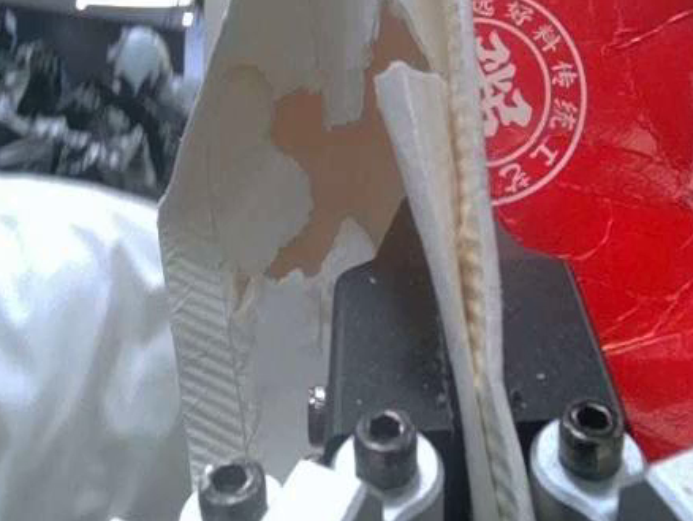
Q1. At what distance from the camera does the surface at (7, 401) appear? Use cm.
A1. 52.1 cm

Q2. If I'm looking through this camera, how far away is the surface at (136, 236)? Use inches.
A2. 23.2 in

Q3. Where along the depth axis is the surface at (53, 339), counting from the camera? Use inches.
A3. 21.3 in

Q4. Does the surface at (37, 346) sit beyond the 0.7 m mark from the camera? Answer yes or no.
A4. no

